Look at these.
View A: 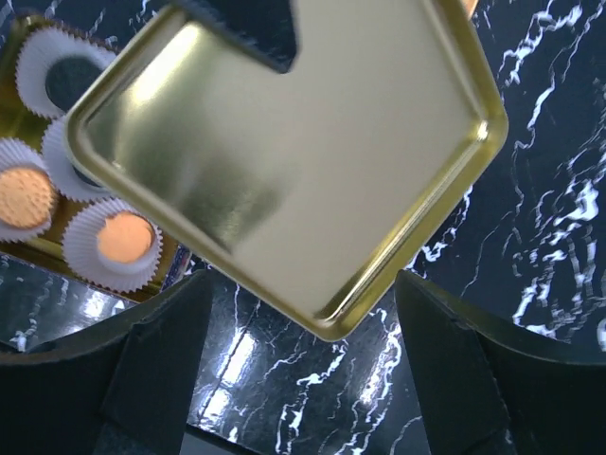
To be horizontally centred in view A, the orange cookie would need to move right.
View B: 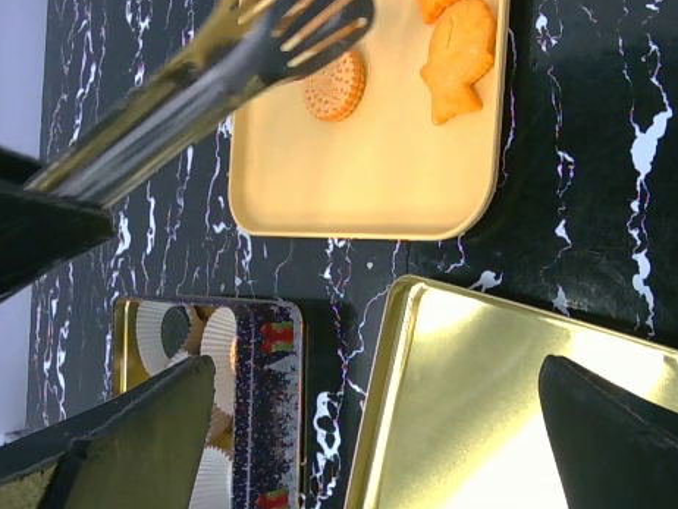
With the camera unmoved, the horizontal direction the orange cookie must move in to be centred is left.
